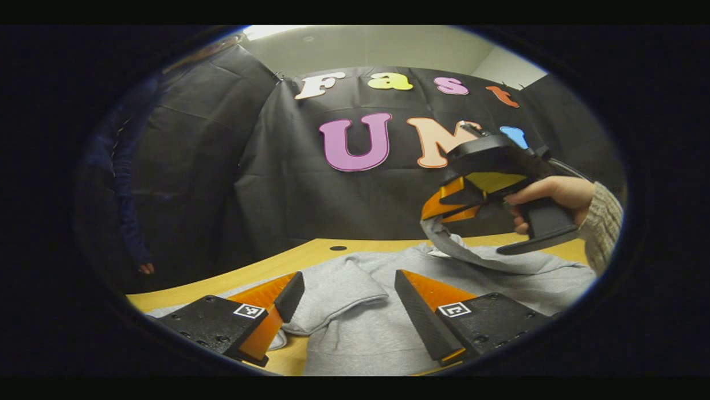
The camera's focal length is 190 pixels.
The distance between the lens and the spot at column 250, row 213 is 702mm.
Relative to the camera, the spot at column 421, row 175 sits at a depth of 641mm.
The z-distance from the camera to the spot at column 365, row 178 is 678mm.
